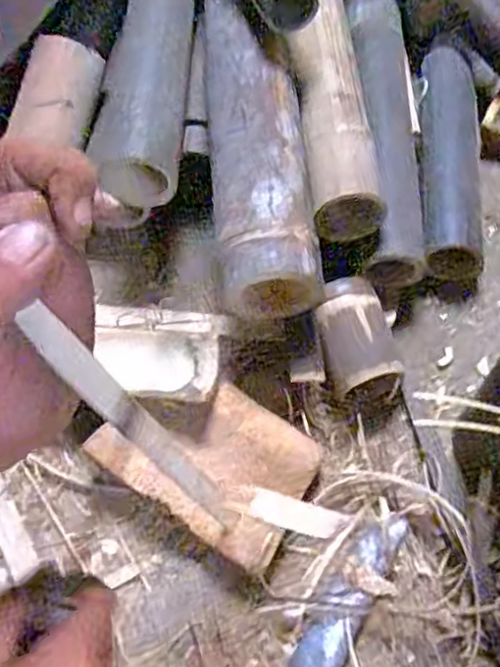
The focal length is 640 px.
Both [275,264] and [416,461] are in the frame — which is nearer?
[275,264]

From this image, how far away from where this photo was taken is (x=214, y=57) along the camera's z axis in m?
0.618

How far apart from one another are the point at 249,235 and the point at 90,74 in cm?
27.6

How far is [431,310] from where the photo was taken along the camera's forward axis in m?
0.623

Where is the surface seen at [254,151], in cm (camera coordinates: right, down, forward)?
(0.5, -15.8, 55.0)

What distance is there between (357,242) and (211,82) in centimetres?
22.2

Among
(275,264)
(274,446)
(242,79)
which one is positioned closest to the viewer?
(275,264)

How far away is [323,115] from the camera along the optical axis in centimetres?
58.3

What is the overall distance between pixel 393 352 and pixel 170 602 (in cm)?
27.3

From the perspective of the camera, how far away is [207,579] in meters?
0.531

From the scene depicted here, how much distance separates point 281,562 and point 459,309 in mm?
291

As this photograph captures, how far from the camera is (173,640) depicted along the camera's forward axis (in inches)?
20.22

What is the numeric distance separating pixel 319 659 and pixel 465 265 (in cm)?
36.2

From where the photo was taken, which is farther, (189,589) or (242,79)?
(242,79)

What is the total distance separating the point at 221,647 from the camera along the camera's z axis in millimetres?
510

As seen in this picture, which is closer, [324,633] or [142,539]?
[324,633]

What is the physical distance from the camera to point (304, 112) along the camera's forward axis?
23.25 inches

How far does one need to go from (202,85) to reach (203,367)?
0.963ft

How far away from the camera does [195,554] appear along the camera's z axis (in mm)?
542

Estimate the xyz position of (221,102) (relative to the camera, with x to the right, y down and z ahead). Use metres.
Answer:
(-0.027, -0.225, 0.620)

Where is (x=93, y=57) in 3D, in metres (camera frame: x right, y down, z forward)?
(-0.152, -0.272, 0.633)

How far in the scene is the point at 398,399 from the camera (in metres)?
0.574

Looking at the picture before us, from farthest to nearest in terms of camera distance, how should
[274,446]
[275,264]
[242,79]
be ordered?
[242,79] → [274,446] → [275,264]
